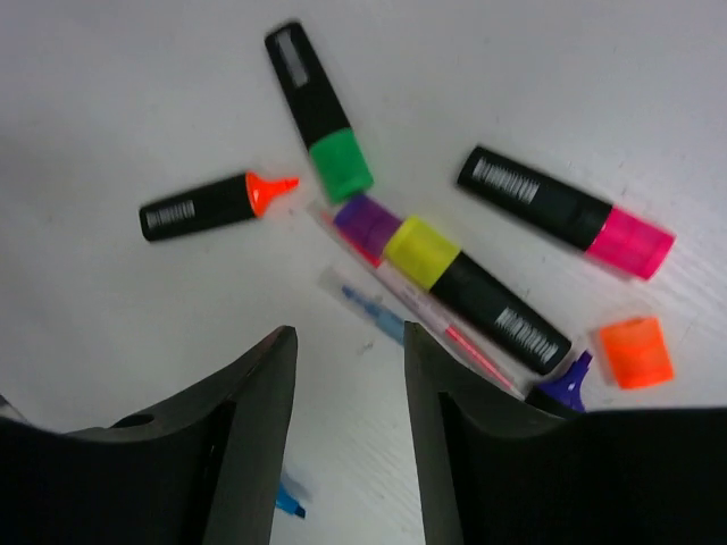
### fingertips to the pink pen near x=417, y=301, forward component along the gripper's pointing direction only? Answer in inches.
2.5 in

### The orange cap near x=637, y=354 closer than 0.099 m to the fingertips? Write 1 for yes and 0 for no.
0

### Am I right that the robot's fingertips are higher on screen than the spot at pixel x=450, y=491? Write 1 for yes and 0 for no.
1

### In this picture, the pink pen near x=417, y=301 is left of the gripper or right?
right

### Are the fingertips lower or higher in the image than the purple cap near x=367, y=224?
lower

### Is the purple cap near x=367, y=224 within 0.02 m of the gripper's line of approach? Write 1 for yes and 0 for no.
0

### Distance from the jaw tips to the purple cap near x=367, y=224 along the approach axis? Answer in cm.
8.8 cm

